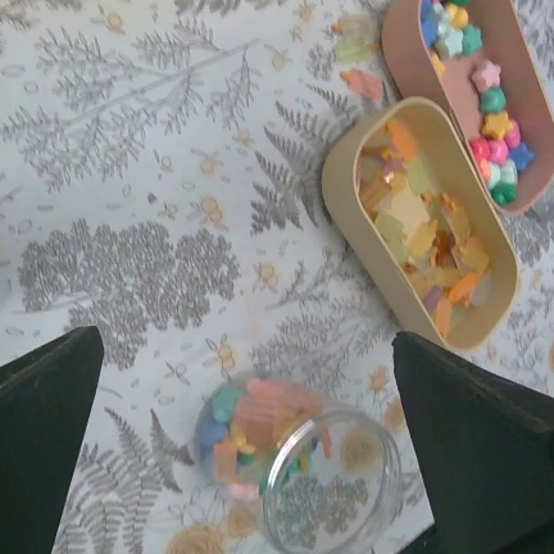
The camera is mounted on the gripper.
Relative to the gripper, how far over to the left or right is the pink-brown oval dish @ column 402, row 26? Answer: 4.1 in right
After going 7.7 in forward, am I still short of the pink-brown oval dish @ column 402, row 26? True or false? Answer: True
